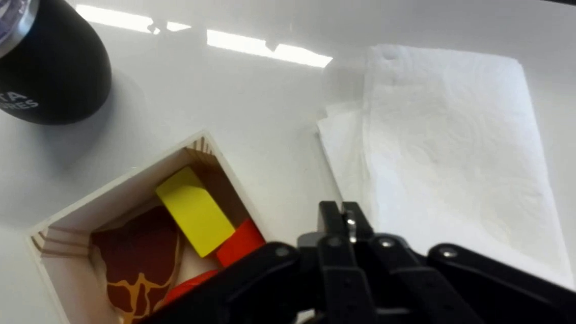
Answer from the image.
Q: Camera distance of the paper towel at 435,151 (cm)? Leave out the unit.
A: 27.6
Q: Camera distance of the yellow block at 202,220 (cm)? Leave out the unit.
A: 25.6
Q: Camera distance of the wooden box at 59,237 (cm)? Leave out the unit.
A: 24.4
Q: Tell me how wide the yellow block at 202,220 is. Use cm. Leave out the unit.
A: 3.0
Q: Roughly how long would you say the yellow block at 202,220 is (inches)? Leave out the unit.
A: 2.3
